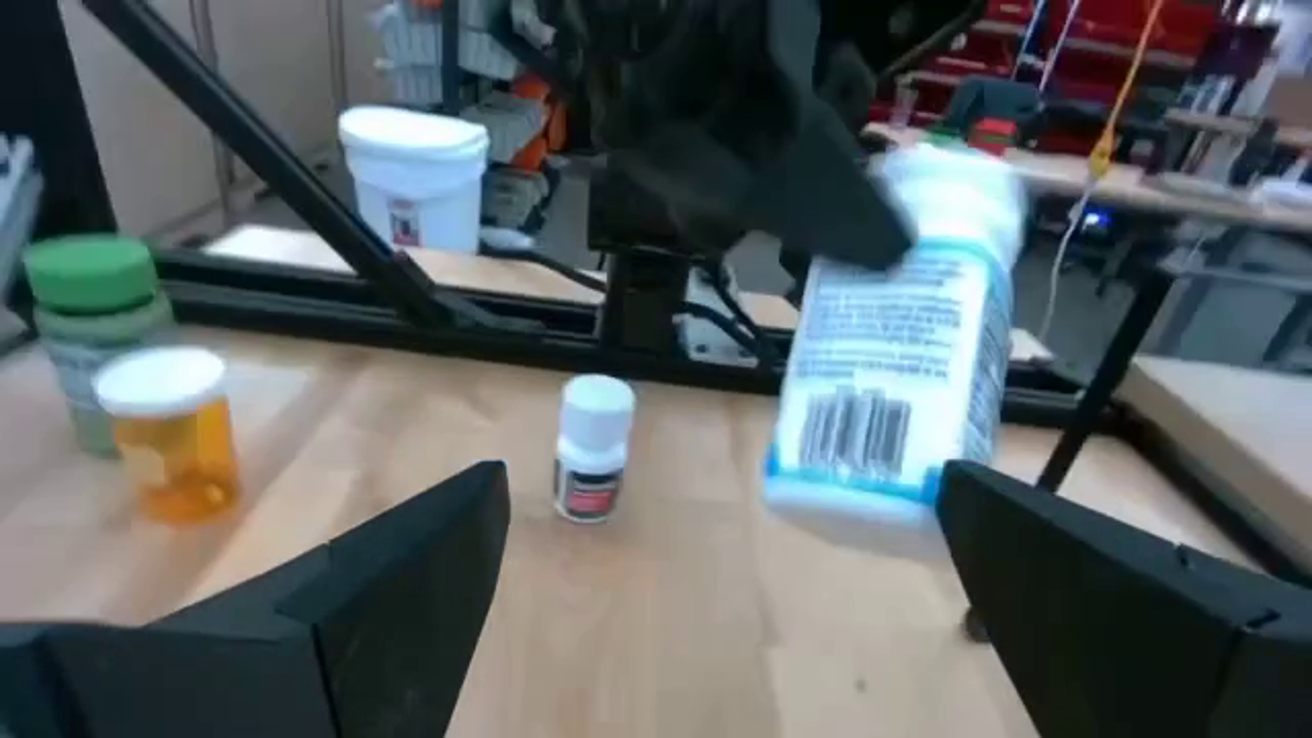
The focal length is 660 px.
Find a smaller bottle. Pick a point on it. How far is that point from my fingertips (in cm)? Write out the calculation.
Where the fingertips would meet: at (724, 484), depth ≈ 10.9 cm
Smaller bottle: at (599, 400), depth ≈ 30.1 cm
Forward = object depth − fingertip depth = 30.1 − 10.9 = 19.2 cm
Right of the fingertips ≈ -3.8 cm
Down from the fingertips ≈ -0.5 cm
Distance = √(forward² + right² + down²) = √(19.2² + (-3.8)² + (-0.5)²) = 19.6 cm
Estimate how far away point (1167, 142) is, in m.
3.071
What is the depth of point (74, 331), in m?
0.286
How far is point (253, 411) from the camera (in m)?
0.364
